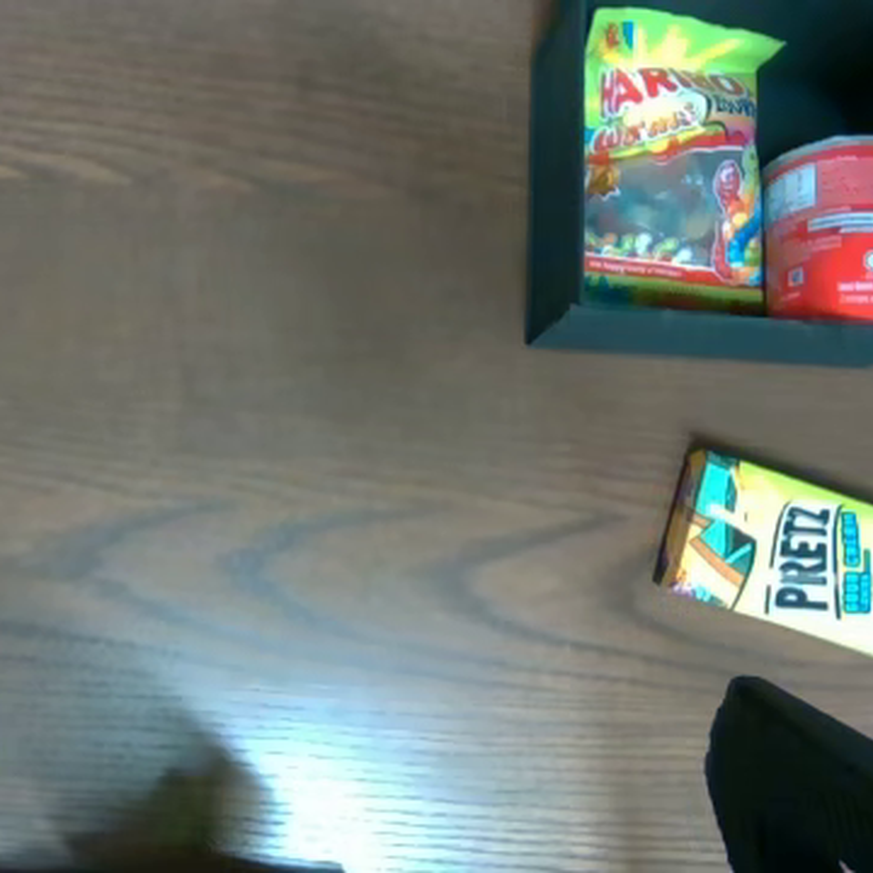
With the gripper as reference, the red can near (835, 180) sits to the right.
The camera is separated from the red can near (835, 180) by 40 cm.
